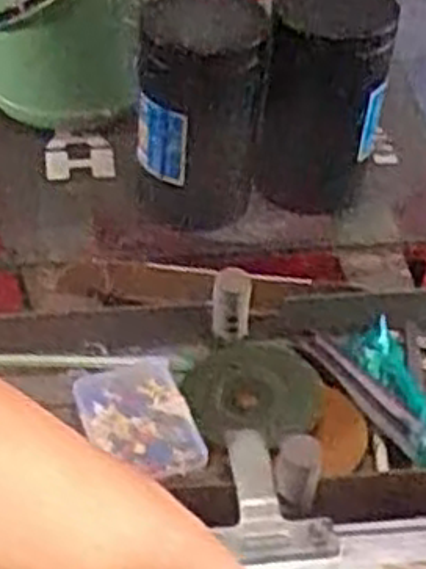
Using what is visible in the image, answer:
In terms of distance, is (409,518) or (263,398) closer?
(409,518)

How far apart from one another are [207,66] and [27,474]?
1.640ft

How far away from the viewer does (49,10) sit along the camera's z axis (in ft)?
2.792

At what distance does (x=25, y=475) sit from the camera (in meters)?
0.356

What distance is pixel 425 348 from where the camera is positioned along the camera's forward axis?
79.5cm

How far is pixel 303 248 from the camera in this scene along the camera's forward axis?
2.906 ft

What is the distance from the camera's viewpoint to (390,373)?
0.754 meters

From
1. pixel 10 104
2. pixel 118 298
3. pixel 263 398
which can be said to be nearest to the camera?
pixel 263 398

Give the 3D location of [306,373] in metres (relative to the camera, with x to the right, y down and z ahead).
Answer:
(0.065, 0.063, 0.751)

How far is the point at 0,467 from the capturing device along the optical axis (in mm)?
345

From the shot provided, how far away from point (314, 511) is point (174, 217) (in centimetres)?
34.4

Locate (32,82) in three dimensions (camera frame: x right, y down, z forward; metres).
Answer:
(-0.154, -0.172, 0.900)

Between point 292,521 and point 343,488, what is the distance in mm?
41

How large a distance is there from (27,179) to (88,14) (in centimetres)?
15.6

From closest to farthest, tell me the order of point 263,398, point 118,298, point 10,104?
point 263,398 → point 118,298 → point 10,104

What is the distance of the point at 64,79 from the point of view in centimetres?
88.5

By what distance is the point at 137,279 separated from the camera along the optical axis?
804 mm

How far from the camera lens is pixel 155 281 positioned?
2.612ft

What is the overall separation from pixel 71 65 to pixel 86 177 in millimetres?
96

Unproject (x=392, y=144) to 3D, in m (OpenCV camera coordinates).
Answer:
(0.156, -0.122, 0.948)

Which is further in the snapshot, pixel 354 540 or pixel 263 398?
pixel 263 398

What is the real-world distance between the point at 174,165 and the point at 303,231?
135mm
